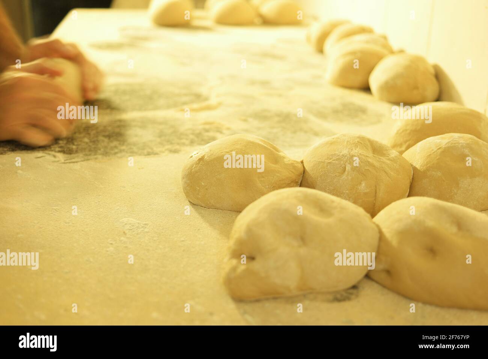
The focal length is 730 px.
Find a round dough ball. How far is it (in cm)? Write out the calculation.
Location: (297, 245)
Edge pixels: (226, 262), (375, 227)
Size in pixels = √((375 − 226)² + (262 − 227)²) = 153 px
Physical size ≈ 13.0 cm
Distance = focal length × physical size / size in pixels = 730 × 13.0 / 153 = 62.0 cm
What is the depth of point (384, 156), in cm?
71.8
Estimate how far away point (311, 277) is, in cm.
61.7
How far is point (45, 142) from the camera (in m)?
0.835
